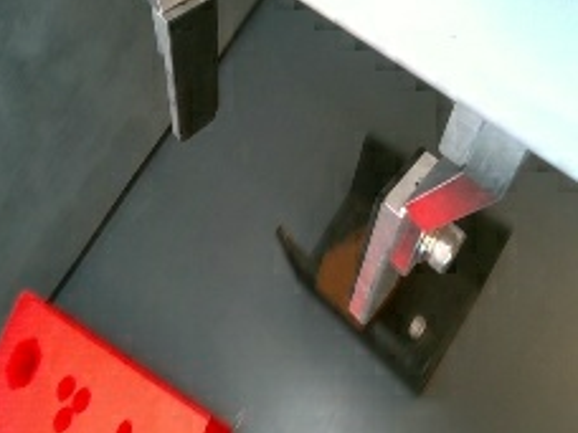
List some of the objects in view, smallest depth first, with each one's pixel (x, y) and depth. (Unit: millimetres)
black metal bracket: [414, 327], 296 mm
silver bolt: [417, 327], 296 mm

